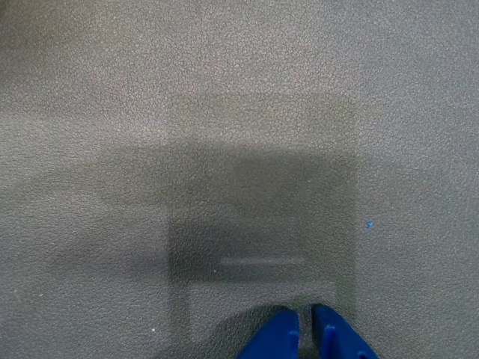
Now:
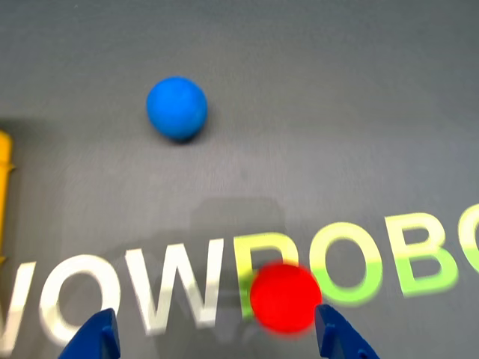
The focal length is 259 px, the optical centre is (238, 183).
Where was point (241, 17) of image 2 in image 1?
out of view
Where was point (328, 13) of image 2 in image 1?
out of view
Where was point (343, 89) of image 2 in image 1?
out of view
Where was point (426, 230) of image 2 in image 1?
out of view
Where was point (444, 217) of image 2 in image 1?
out of view
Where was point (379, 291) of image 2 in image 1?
out of view
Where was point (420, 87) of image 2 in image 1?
out of view
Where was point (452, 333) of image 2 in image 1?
out of view
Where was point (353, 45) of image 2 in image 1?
out of view
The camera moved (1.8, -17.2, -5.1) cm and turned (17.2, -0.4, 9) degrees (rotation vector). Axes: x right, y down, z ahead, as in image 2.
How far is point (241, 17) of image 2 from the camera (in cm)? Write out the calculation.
Match in image 1: out of view, so can't triangulate
Depth by eye ≈ 26.4 cm
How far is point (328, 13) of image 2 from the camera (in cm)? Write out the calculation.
Match in image 1: out of view, so can't triangulate
Depth by eye ≈ 26.8 cm
